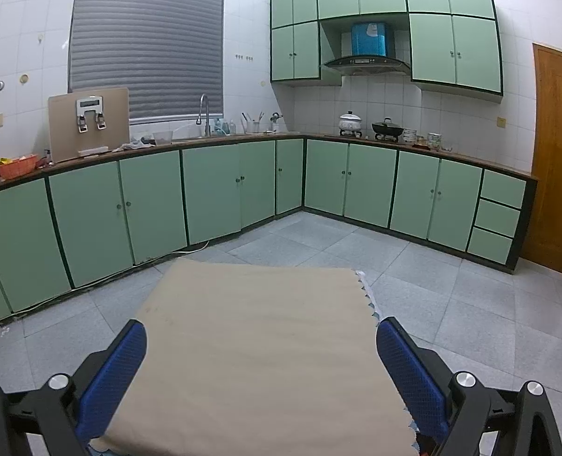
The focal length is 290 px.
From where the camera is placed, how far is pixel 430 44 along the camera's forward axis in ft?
5.55

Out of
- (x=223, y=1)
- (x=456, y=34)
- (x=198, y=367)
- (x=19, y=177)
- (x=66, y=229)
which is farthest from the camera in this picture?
(x=223, y=1)

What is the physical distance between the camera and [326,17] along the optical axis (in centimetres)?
214.6

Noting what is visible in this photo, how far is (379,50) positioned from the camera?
210.3 centimetres

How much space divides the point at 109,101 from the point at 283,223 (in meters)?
1.75

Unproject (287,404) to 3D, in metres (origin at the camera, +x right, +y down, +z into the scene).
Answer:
(0.014, 0.276, 0.385)

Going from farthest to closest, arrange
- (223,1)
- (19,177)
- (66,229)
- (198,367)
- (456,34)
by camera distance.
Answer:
(223,1) > (456,34) > (66,229) > (19,177) > (198,367)

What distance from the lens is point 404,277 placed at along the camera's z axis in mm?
1714

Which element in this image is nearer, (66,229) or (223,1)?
(66,229)

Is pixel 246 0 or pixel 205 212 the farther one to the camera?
pixel 246 0

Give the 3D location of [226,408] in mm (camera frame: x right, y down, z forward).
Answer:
(-79, 278, 370)

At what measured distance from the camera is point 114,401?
3.02 inches

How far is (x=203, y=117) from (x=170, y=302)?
2.05 metres

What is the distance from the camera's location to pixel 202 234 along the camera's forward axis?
200.0 centimetres

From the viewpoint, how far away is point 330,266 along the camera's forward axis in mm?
1848

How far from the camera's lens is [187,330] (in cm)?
53.5

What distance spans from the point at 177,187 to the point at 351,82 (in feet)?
6.89

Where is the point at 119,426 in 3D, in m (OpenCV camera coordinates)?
(-0.238, 0.300, 0.301)

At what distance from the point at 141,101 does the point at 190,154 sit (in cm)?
69.4

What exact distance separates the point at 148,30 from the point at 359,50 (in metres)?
1.84

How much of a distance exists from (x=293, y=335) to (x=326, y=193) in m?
2.23

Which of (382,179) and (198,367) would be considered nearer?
(198,367)

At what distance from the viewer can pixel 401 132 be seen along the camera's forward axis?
225.5 centimetres
